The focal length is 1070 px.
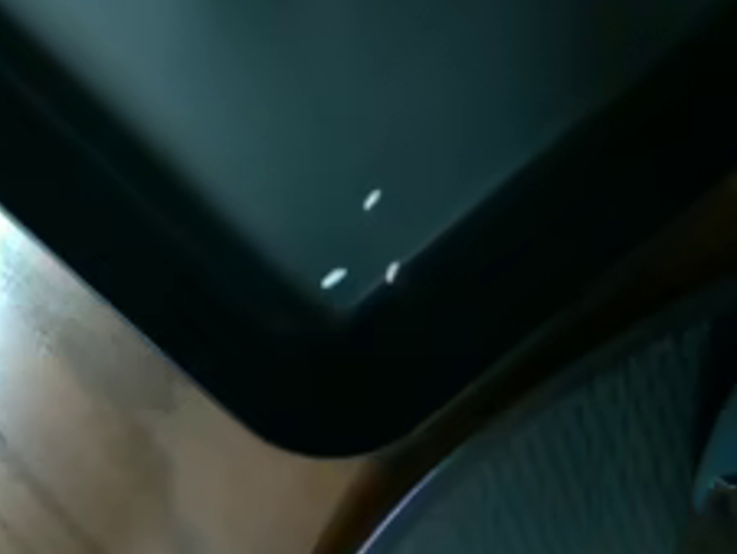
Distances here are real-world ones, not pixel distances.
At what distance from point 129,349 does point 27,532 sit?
6.0 centimetres

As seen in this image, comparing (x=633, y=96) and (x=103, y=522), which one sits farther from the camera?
(x=103, y=522)

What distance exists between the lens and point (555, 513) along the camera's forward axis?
0.29 m

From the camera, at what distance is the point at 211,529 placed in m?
0.28

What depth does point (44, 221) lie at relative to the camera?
214mm

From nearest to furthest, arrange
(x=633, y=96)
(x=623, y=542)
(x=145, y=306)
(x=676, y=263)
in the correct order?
(x=145, y=306) < (x=633, y=96) < (x=676, y=263) < (x=623, y=542)

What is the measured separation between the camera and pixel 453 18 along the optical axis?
0.780 feet

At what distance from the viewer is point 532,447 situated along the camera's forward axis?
0.921ft

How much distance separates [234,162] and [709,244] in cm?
11.6

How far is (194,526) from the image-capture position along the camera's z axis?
280 millimetres

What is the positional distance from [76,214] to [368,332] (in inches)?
2.99

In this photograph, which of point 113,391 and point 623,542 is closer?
point 113,391

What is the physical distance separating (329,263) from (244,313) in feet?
0.08

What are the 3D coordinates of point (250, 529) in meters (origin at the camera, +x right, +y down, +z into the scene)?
(-0.032, 0.065, 0.283)

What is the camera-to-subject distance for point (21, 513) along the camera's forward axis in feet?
0.89

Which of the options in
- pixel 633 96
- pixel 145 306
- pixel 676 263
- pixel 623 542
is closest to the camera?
pixel 145 306

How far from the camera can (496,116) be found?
0.25m

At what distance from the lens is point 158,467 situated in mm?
271

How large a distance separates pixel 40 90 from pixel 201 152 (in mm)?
39

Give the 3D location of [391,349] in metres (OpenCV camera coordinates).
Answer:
(0.004, 0.016, 0.255)

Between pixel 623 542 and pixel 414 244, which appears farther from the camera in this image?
pixel 623 542

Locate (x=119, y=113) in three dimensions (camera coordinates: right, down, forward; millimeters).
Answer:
(-56, -37, 233)

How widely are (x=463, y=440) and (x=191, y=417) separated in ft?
0.22
